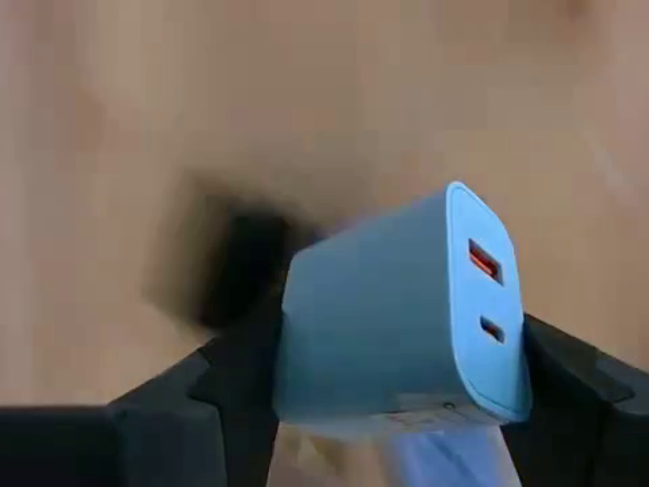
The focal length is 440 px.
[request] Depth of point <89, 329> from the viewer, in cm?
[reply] 16.4 centimeters
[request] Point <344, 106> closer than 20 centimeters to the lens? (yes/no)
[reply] Yes
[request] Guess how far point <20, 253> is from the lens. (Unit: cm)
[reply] 16.5 centimeters
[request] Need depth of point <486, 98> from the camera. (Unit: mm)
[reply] 142 millimeters
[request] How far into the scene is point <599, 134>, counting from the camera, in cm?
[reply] 13.9 centimeters
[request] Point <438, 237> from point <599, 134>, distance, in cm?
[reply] 10.1 centimeters
